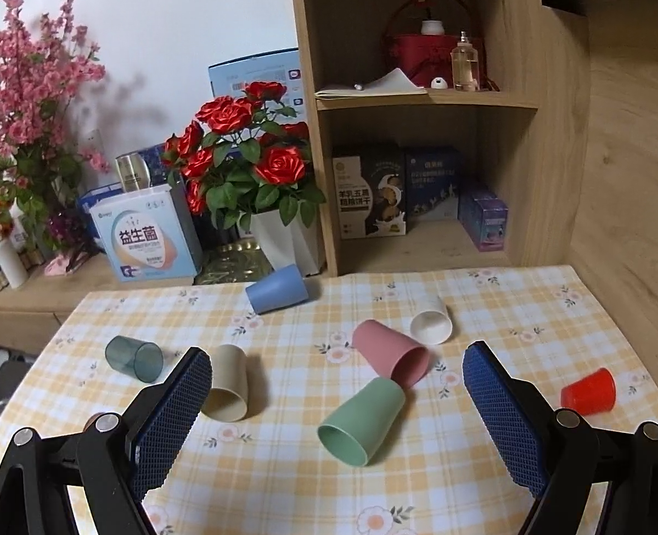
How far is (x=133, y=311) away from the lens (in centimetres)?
68.2

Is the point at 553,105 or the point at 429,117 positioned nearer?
the point at 553,105

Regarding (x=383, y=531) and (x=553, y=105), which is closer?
(x=383, y=531)

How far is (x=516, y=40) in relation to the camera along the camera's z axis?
0.492 meters

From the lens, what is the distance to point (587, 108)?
0.463 meters

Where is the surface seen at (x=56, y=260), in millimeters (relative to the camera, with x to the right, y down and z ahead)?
(-1058, -21, 1006)

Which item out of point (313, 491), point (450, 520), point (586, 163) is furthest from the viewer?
point (586, 163)

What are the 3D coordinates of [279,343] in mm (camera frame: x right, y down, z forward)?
(-83, 128, 561)

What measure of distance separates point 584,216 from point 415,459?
588 mm

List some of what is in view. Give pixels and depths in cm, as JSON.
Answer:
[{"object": "red cup", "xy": [590, 391], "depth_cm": 32.7}]

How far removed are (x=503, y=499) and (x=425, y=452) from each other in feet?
0.387

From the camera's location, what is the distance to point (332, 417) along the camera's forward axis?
1.167 feet

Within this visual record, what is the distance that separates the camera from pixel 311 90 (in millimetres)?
508

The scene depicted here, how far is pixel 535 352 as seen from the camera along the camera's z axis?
462 millimetres

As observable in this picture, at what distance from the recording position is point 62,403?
0.448 metres

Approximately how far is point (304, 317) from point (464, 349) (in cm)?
28.4

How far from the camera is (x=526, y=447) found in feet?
0.212

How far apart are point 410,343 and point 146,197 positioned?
673 mm
